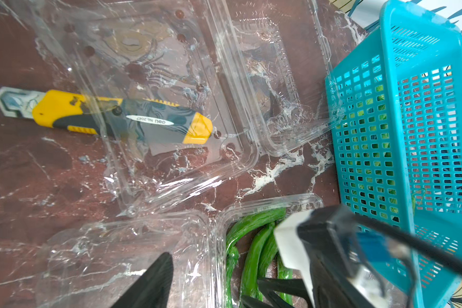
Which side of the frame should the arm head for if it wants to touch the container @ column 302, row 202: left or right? Right.
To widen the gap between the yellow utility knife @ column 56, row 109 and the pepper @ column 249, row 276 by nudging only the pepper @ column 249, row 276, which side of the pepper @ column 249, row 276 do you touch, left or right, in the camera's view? Left.
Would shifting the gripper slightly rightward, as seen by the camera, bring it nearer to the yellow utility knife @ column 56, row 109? No.
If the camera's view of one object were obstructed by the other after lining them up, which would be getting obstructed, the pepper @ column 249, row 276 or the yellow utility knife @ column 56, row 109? The pepper.
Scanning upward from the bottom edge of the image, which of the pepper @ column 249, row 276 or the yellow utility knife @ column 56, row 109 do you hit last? The yellow utility knife.
